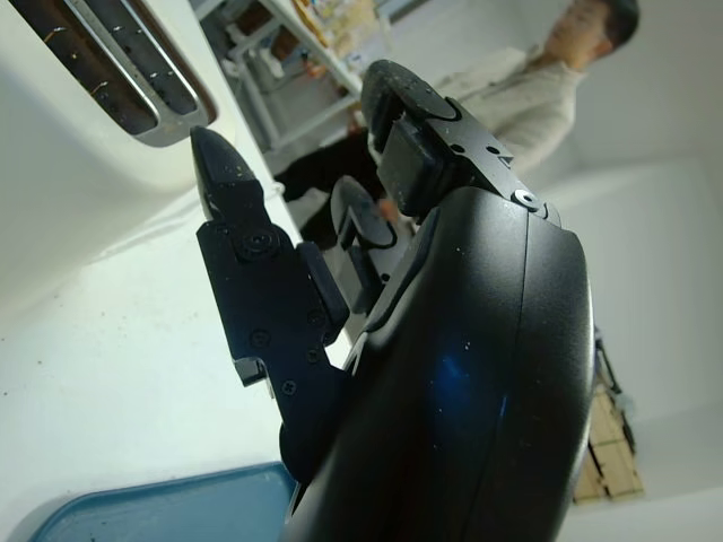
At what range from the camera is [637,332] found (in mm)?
2679

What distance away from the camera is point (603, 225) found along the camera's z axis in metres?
2.758

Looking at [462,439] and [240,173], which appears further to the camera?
[240,173]

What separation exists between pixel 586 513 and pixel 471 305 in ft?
11.983

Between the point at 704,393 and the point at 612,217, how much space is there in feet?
5.120

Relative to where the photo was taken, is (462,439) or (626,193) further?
(626,193)

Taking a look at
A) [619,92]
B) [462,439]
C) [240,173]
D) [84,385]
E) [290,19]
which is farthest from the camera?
[619,92]

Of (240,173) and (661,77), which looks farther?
(661,77)

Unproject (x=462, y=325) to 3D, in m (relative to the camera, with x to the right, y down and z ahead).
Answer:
(0.020, 0.011, 0.061)

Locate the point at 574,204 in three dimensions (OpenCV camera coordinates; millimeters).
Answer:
(1895, -507, 2835)

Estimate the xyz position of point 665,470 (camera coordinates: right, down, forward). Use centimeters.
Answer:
(239.7, 154.8, 246.5)

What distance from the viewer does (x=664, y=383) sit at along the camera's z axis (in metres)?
2.649

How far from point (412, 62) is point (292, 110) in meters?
1.251

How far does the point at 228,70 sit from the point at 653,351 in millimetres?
3842

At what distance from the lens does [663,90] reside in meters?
2.464

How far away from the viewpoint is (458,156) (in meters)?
0.091

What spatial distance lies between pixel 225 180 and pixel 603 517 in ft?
12.013

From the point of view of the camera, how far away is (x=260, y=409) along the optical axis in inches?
13.85

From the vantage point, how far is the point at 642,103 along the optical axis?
8.503ft

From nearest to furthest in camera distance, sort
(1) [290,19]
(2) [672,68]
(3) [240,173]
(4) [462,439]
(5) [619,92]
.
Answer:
1. (4) [462,439]
2. (3) [240,173]
3. (1) [290,19]
4. (2) [672,68]
5. (5) [619,92]

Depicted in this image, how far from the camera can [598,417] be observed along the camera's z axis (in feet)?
8.303

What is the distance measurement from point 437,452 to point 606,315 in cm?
342.0

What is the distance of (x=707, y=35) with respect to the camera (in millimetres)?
2119
